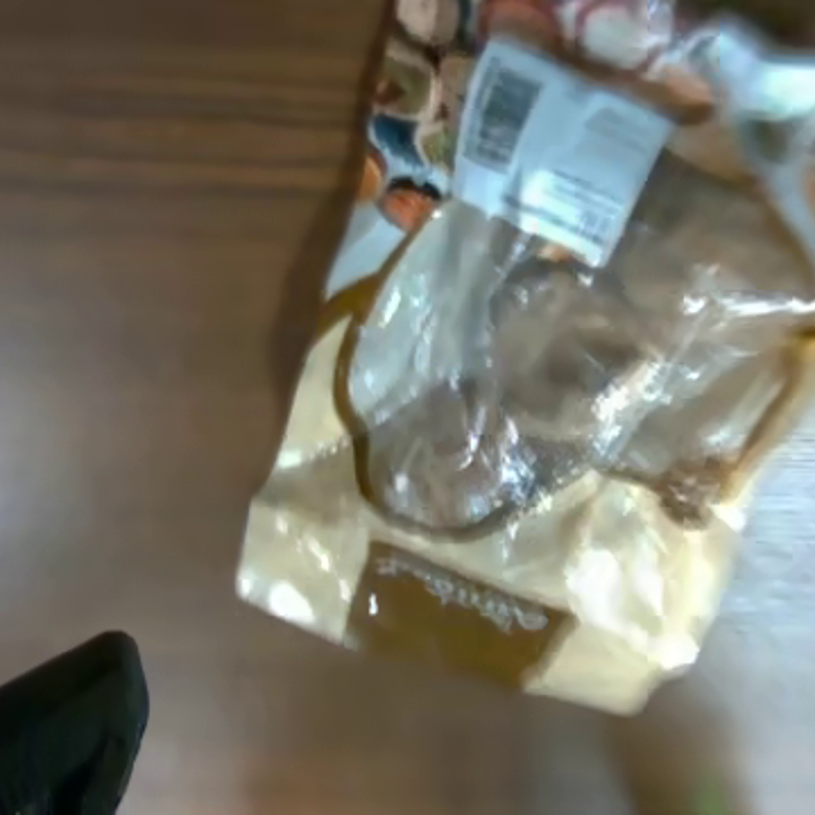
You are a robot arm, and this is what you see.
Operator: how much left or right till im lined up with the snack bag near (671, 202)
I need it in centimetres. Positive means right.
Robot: 4.1
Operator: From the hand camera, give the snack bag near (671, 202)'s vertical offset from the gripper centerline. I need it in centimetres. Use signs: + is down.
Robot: -4.3
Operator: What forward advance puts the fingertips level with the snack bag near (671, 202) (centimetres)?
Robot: 10.7
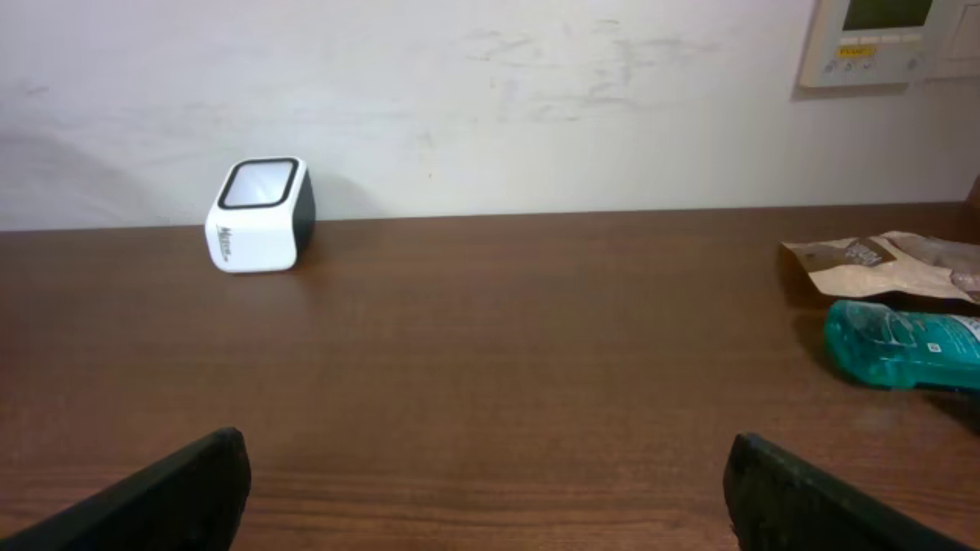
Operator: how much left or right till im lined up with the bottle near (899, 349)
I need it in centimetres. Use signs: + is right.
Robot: 27.0
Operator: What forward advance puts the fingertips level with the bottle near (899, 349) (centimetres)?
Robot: 20.3
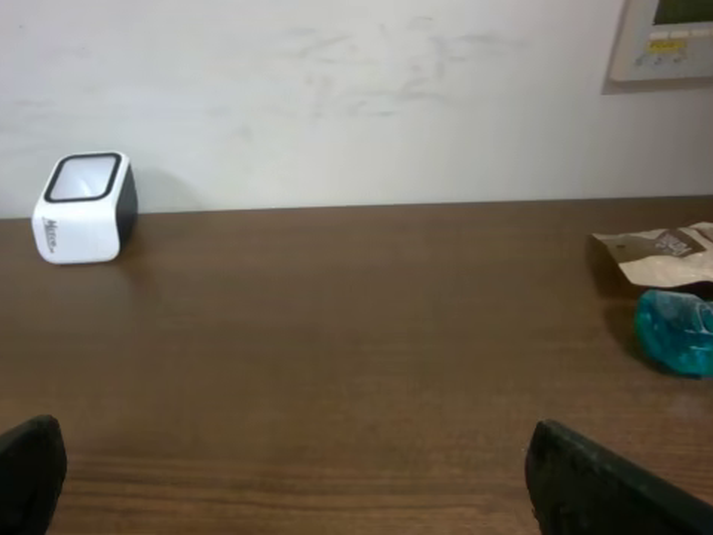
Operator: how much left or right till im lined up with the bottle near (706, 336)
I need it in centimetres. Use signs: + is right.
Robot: 27.4
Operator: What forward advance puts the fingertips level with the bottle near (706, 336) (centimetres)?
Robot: 20.1
